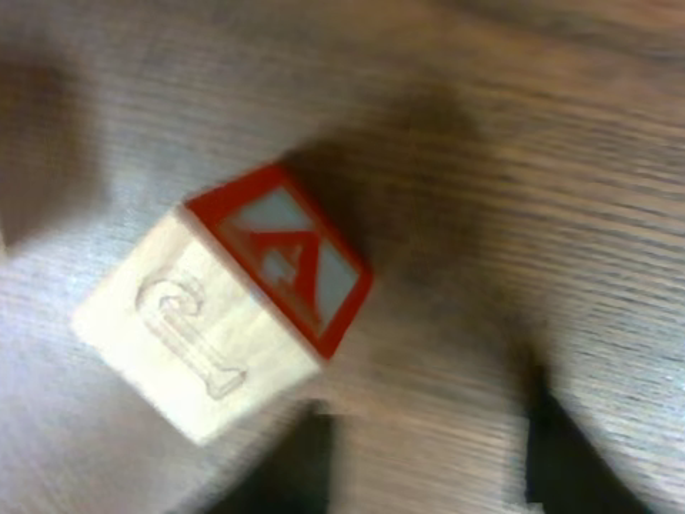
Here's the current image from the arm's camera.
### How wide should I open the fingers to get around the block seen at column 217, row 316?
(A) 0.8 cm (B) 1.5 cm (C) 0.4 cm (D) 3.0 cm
D

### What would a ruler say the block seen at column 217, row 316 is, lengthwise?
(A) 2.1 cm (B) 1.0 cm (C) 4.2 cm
C

